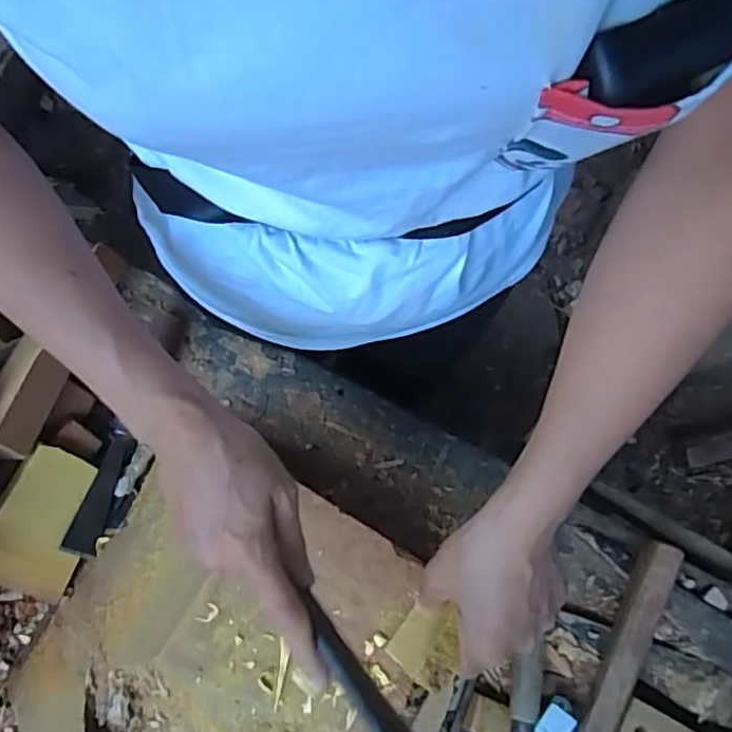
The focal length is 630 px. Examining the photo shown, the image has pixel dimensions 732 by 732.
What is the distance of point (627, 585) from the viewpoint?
63.7 centimetres

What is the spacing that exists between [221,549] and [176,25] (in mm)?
261

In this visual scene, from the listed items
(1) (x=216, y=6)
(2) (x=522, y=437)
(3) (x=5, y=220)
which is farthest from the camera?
(2) (x=522, y=437)

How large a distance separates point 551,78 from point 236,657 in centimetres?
43.6

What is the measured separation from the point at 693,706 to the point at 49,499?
64.9 cm

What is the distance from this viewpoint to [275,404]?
67.4cm

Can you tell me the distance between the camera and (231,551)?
1.111 ft

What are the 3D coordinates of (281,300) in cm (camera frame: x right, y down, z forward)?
(-5.8, -4.1, 41.1)

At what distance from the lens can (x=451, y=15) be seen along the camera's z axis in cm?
17.5

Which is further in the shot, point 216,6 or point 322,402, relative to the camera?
point 322,402

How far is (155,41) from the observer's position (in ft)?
0.575

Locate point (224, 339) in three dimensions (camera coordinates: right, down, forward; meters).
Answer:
(-0.160, -0.027, 0.685)

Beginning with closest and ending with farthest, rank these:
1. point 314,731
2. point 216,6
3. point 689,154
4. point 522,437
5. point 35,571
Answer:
point 216,6 < point 689,154 < point 314,731 < point 35,571 < point 522,437

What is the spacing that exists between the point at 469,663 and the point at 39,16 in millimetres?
388

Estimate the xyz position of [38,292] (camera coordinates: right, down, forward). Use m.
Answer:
(-0.182, -0.040, 0.334)

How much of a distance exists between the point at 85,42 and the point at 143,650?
454 millimetres

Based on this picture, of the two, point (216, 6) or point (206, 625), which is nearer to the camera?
point (216, 6)

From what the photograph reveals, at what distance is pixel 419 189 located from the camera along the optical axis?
0.910 ft

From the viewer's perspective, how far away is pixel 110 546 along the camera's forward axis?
596 millimetres

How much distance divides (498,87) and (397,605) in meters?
0.394

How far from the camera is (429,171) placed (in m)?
0.269

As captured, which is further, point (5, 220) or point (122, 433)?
point (122, 433)

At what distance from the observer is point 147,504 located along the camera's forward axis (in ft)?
1.951
